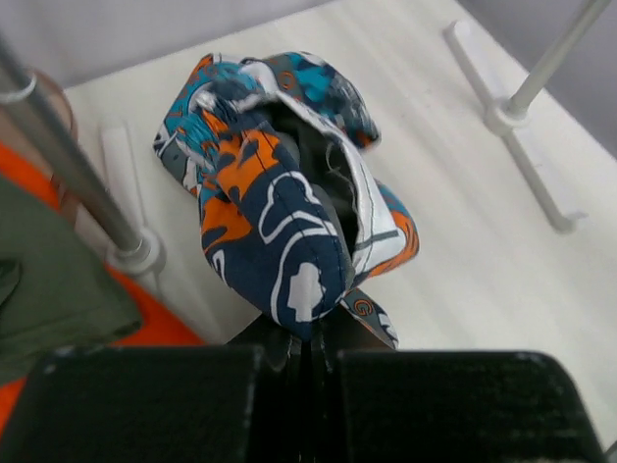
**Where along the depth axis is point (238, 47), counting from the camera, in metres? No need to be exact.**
0.57 metres or so.

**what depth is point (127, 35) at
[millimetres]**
485 millimetres.

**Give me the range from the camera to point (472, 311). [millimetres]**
Roughly 434 millimetres.

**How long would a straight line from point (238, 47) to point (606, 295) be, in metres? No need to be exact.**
~0.60 metres

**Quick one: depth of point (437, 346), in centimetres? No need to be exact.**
The depth is 41 centimetres.

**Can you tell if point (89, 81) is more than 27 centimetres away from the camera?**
yes

